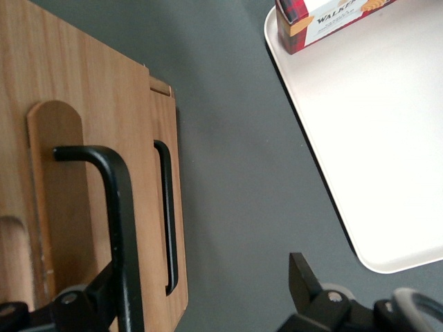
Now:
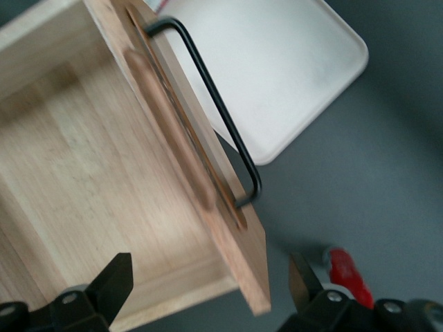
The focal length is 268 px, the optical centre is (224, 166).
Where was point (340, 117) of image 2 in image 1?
out of view
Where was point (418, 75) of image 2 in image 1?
out of view
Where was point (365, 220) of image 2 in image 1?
out of view
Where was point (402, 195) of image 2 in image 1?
out of view
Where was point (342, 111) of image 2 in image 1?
out of view
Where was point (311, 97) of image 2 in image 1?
out of view
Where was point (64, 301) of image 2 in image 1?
on the gripper
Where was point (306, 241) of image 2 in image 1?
out of view
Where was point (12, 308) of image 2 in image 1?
on the gripper
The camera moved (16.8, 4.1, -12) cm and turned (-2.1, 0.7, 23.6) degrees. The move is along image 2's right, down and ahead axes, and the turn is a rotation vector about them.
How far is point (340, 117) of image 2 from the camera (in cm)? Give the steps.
Match in image 1: out of view, so can't triangulate
Estimated depth ≈ 45.3 cm
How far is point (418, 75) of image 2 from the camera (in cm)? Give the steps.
Match in image 1: out of view, so can't triangulate
Estimated depth ≈ 42.3 cm
